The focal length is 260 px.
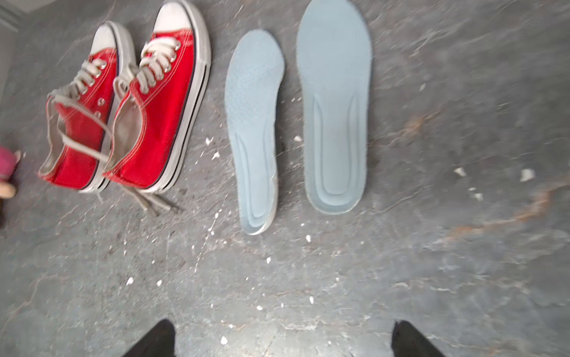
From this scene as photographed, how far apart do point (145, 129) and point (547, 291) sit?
15.95 inches

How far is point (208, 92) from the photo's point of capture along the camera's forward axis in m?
0.363

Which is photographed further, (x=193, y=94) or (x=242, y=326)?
(x=193, y=94)

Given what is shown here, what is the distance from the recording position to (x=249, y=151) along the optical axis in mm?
318

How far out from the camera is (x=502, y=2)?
248mm

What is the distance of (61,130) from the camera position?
0.352 meters

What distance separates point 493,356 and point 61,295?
0.543 metres

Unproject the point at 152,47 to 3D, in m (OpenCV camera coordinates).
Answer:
(-0.169, -0.154, 0.333)

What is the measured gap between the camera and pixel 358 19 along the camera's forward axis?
291 mm

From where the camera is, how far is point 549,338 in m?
0.190

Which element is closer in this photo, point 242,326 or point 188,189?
point 242,326

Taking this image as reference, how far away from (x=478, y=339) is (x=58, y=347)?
0.528 metres

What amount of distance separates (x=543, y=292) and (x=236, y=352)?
283mm

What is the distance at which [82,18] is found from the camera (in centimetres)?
51.8

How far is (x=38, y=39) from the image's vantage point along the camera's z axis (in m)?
0.567

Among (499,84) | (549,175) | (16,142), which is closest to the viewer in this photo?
(549,175)

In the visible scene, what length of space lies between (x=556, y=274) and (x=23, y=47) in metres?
0.949

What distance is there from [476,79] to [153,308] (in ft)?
1.414

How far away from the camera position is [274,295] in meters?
0.273

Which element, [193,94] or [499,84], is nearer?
[499,84]

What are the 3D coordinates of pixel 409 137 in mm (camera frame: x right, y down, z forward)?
(123, -38, 255)

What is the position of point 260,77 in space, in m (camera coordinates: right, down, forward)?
(-0.031, -0.119, 0.331)

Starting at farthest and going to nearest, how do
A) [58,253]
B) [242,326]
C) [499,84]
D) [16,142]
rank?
1. [16,142]
2. [58,253]
3. [242,326]
4. [499,84]
